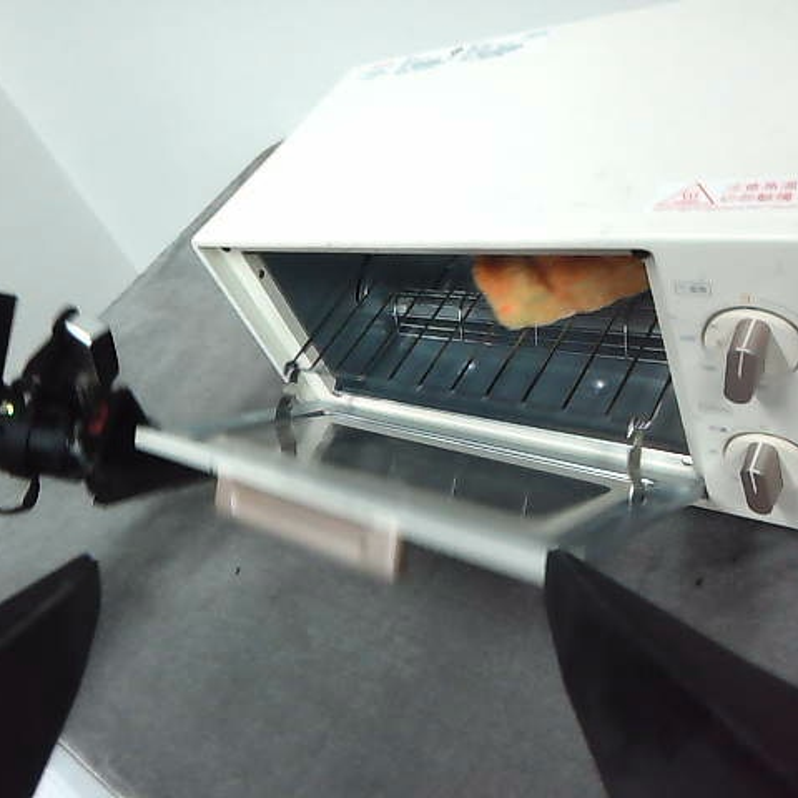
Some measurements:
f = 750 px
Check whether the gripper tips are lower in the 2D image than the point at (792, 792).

no

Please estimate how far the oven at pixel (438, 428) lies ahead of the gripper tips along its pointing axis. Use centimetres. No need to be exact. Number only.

36

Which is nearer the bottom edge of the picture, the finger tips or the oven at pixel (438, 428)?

the finger tips

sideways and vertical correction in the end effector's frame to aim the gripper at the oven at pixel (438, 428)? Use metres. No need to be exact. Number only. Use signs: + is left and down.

(-0.08, 0.13)

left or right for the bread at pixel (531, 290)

right

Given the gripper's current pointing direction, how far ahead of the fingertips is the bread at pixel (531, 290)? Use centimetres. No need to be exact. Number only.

27

